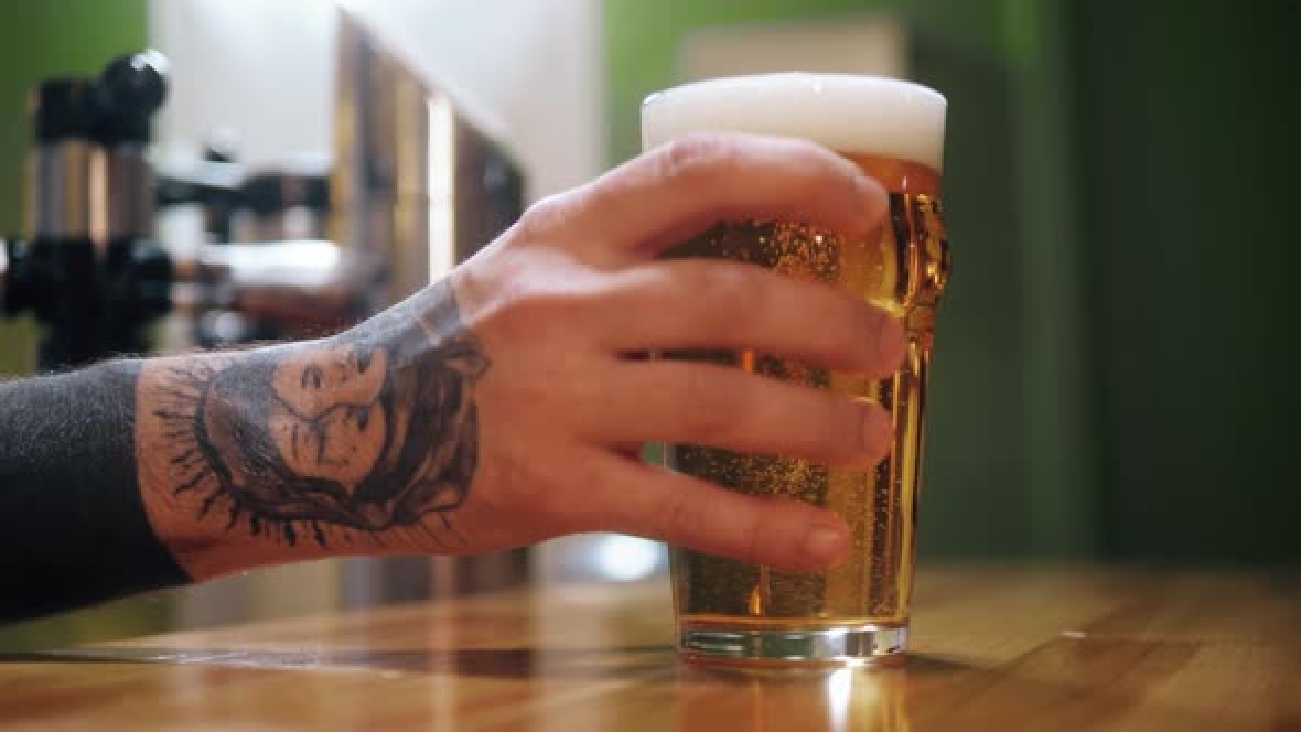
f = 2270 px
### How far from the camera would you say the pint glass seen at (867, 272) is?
58.8 cm

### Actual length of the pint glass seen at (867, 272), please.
15.2 cm

